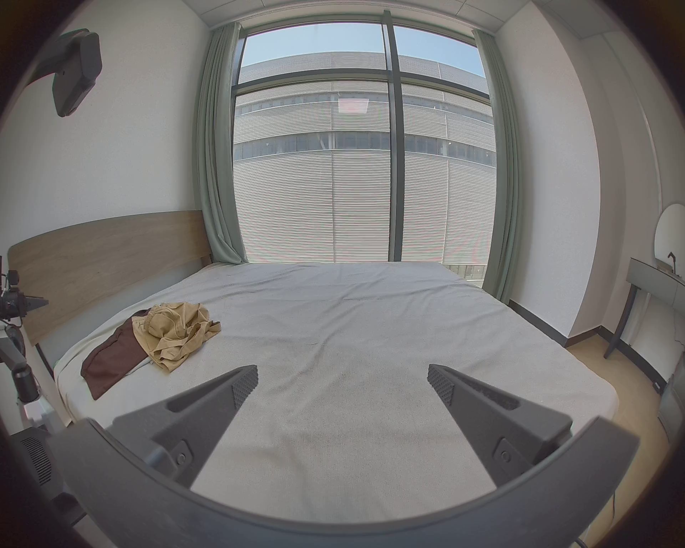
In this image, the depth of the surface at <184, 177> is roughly 110.2 cm.
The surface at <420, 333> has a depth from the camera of 55.2 cm.
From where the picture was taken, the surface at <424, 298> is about 80.1 cm away.
